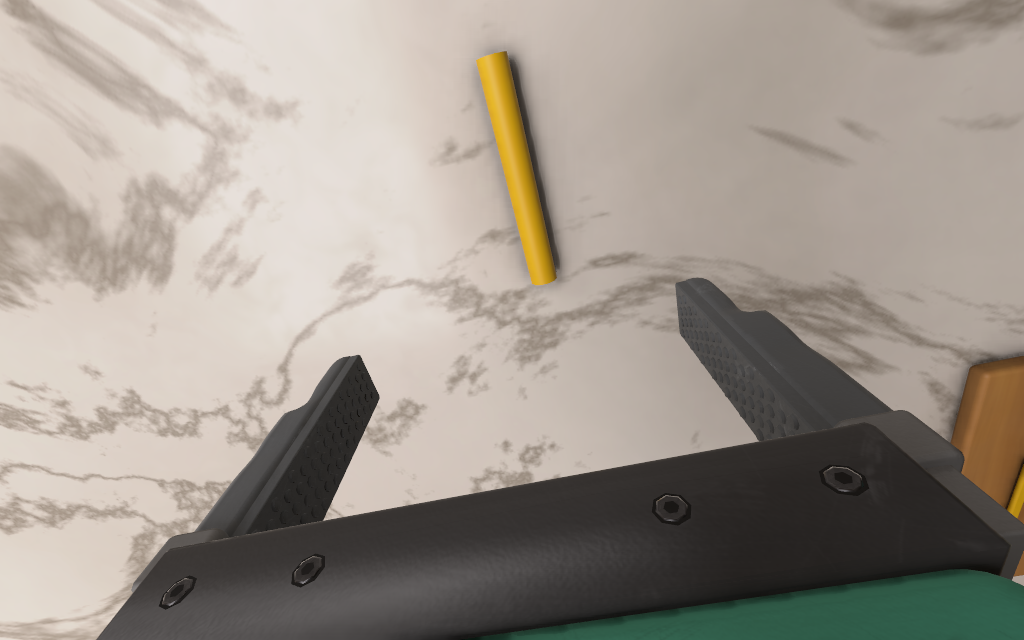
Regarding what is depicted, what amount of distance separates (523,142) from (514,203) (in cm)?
3.1

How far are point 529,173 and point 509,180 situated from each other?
1.1 cm

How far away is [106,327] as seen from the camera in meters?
0.284

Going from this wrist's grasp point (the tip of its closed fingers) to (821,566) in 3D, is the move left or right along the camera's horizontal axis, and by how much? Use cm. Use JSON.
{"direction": "right", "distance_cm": 3.0}

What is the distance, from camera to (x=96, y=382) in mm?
303

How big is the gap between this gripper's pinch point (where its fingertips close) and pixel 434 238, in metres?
0.130

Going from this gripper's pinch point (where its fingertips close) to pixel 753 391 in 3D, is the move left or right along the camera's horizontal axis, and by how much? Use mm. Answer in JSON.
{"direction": "right", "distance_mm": 53}

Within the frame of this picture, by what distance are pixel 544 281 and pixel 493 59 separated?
0.380ft

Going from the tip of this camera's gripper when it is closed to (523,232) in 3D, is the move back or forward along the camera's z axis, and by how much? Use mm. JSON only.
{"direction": "forward", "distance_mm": 91}

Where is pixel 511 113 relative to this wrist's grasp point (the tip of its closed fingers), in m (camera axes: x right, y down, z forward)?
(-0.002, -0.112, 0.063)

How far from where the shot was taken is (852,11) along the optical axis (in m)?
0.210

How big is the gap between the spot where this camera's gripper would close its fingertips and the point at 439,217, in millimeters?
130

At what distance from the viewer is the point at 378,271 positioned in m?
0.268

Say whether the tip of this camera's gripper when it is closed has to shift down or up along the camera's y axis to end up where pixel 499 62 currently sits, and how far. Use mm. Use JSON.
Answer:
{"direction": "up", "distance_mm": 131}

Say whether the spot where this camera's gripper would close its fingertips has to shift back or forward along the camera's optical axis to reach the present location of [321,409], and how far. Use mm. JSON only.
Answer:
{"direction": "back", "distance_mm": 27}

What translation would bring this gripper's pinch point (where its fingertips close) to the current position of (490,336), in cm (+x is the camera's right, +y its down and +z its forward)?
(-1.6, 0.3, 13.6)

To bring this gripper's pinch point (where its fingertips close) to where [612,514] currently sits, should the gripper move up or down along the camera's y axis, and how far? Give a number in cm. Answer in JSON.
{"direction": "down", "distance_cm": 1.7}

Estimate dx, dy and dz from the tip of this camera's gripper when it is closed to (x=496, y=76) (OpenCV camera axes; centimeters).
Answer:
(-0.9, -12.6, 5.5)

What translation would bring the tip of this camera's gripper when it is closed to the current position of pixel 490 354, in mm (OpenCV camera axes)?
(-17, 15, 142)

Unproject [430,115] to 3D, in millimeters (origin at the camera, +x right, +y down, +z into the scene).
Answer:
(-43, -109, 229)
